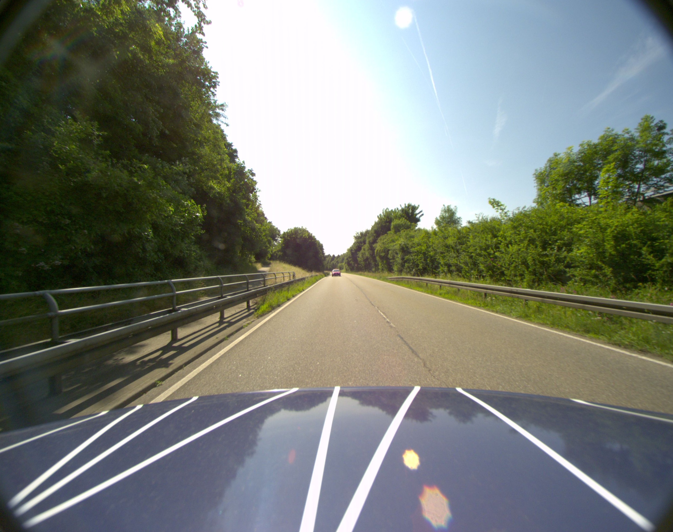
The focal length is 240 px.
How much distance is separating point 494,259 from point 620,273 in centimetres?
519

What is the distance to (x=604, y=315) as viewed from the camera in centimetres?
485

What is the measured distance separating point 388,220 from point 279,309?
124ft

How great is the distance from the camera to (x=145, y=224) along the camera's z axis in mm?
6695

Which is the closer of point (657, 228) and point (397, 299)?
point (657, 228)

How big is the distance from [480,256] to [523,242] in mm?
3289

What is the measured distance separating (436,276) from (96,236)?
19398 millimetres

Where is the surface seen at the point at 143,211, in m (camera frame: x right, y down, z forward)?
(-5.38, -1.59, 6.54)

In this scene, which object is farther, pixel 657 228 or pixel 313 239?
pixel 313 239

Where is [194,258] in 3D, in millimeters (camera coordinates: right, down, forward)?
(-7375, -519, 12132)

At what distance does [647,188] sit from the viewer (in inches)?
422

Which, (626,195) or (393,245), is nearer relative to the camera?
(626,195)

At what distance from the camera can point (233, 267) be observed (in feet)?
76.2

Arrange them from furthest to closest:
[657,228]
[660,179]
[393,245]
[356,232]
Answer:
[356,232]
[393,245]
[660,179]
[657,228]

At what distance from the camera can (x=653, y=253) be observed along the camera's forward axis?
22.8 ft

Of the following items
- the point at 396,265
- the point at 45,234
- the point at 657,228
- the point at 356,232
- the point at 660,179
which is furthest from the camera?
the point at 356,232

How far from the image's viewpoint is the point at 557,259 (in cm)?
941

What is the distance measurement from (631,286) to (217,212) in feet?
71.4

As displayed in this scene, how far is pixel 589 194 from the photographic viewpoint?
11477 millimetres

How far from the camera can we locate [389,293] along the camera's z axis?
47.4 ft

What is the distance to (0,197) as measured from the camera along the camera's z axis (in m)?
4.84

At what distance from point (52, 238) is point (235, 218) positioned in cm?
1464

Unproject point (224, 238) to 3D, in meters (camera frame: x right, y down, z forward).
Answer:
(-8.82, -2.37, 18.37)
